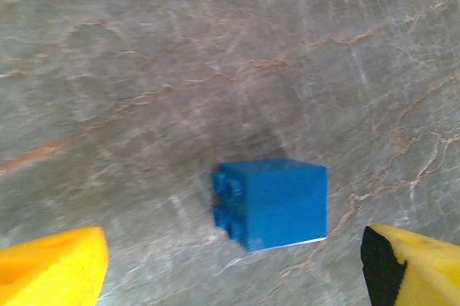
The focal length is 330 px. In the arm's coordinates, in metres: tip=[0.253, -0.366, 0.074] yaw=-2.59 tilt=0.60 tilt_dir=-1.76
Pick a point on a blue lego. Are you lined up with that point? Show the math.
Blue lego: pixel (272, 200)
Going straight down, the gripper lands at: (177, 197)
Gap right in the image ≈ 0.031 m
Gap up in the image ≈ 0.002 m
Image right, in the arm's axes = (cos(yaw), sin(yaw)) = (cos(-2.59), sin(-2.59)) = (-0.852, -0.524)
Image up, in the arm's axes = (-sin(yaw), cos(yaw)) = (0.524, -0.852)
Move = gap right * image right + gap up * image up = 0.031 * (-0.852, -0.524) + 0.002 * (0.524, -0.852) = (-0.025, -0.018) m
Target = tip + move = (0.253, -0.366) + (-0.025, -0.018) = (0.228, -0.384) m
Length of the move = sqrt((-0.025)^2 + (-0.018)^2) = 0.031 m
Lined up (within 0.02 m)? 0.031 >= 0.02, so no
